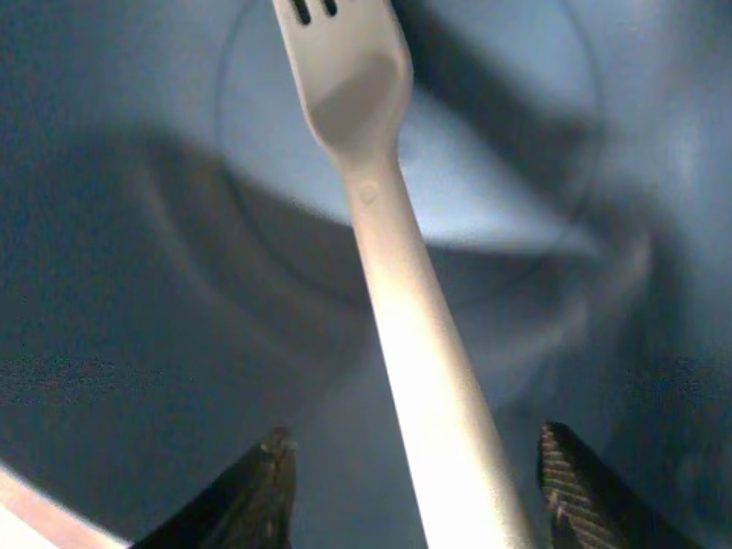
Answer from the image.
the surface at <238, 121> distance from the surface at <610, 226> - 9.5 cm
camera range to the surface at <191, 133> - 12.2 cm
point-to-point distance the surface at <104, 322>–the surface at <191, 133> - 4.8 cm
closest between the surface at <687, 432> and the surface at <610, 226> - The surface at <687, 432>
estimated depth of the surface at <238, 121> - 12.4 cm
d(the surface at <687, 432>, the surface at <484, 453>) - 5.2 cm
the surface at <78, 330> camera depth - 11.0 cm
